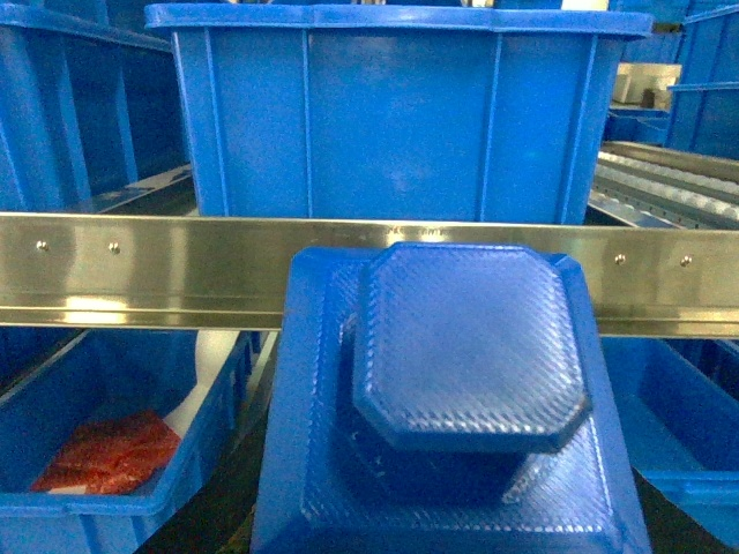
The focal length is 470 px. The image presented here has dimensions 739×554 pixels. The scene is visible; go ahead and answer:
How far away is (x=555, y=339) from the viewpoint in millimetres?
63

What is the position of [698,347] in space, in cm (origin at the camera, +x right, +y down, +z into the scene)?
(75.3, 14.0, 110.3)

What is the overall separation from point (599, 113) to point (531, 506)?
36.1 cm

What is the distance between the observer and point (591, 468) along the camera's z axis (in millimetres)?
62

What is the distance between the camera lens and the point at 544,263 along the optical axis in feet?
0.223

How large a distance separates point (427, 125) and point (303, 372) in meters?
0.312

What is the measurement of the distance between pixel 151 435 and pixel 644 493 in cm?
98.7

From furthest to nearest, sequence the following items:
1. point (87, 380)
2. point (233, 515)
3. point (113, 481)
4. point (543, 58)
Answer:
1. point (87, 380)
2. point (113, 481)
3. point (543, 58)
4. point (233, 515)

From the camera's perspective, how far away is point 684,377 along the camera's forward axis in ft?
3.109

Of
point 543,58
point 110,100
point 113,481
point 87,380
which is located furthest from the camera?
point 87,380

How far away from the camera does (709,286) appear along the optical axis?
0.395 m

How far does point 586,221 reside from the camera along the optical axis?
0.479m

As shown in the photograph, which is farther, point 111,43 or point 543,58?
point 111,43

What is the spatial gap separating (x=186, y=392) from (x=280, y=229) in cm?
82.9

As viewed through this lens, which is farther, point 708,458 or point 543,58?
point 708,458

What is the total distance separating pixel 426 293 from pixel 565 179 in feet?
1.114

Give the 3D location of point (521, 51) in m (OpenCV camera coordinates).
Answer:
(0.097, -0.166, 0.322)

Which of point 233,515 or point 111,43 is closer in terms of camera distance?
point 233,515

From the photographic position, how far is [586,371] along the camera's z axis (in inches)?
2.40

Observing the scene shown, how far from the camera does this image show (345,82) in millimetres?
328

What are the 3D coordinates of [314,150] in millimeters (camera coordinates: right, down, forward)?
(-49, -103, 347)

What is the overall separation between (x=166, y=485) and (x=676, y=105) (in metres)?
1.364

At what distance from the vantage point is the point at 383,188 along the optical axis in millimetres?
362
